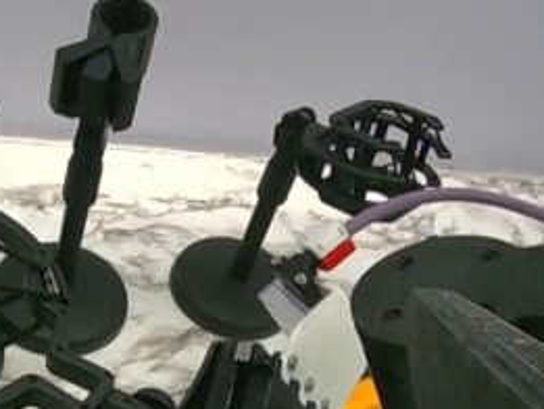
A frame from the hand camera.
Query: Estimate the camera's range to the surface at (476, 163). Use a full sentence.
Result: Looking through the camera, the surface at (476, 163) is about 99.4 cm away.
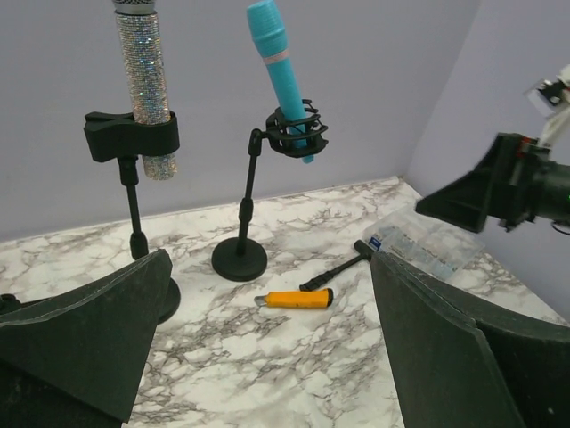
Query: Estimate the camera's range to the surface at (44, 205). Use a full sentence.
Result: Looking through the camera, the surface at (44, 205) is about 64.0 cm away.
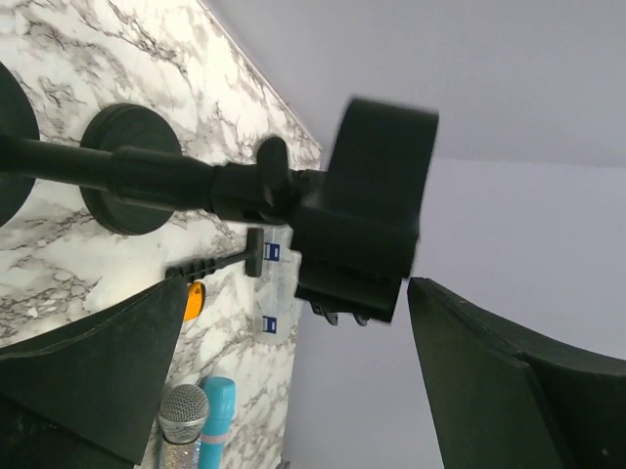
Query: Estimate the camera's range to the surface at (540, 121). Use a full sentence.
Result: Looking through the camera, the surface at (540, 121) is about 59.6 cm away.
